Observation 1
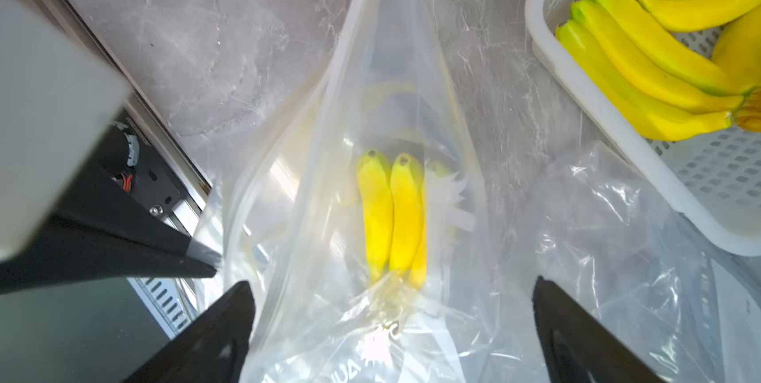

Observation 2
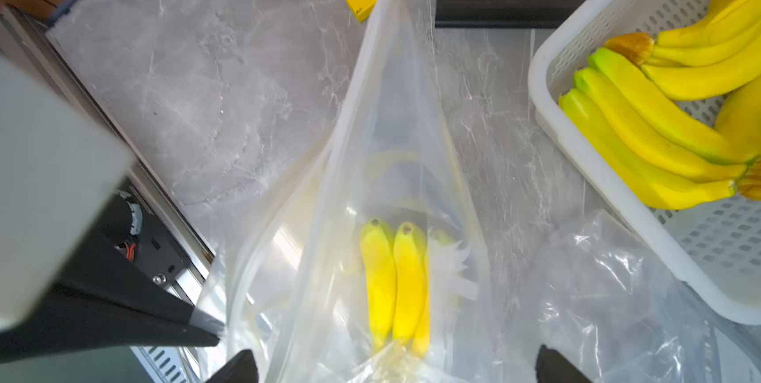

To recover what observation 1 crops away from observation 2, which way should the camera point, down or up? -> up
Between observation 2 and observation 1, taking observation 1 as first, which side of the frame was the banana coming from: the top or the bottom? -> the top
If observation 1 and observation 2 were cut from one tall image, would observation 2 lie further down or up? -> up
